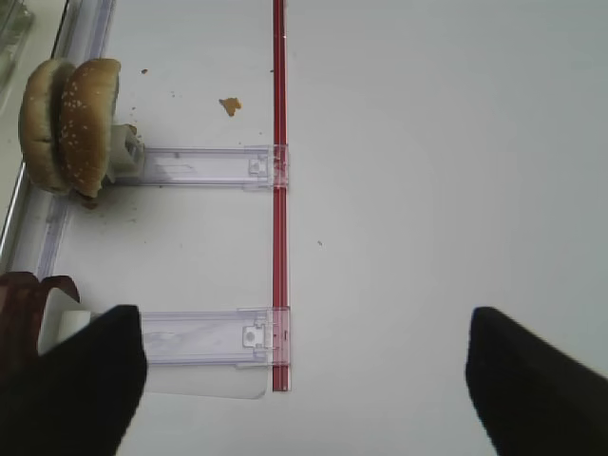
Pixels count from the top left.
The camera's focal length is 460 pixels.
Depth of the spot at pixel [50, 287] from the viewer (cm)? Just the number.
Answer: 27.2
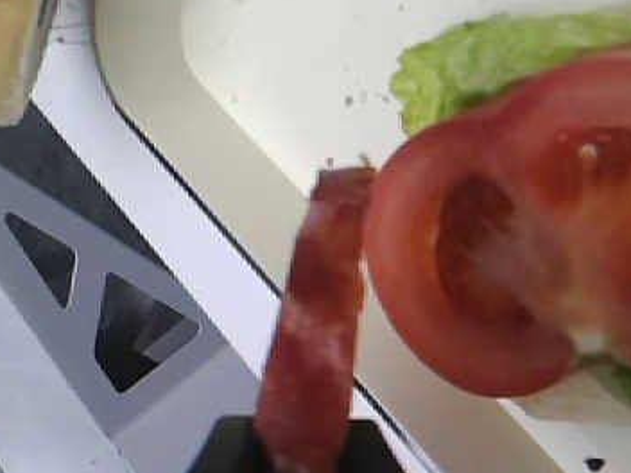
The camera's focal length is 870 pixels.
Depth of the spot at pixel [630, 217] from the viewer (cm)? Just the number.
Answer: 14.8
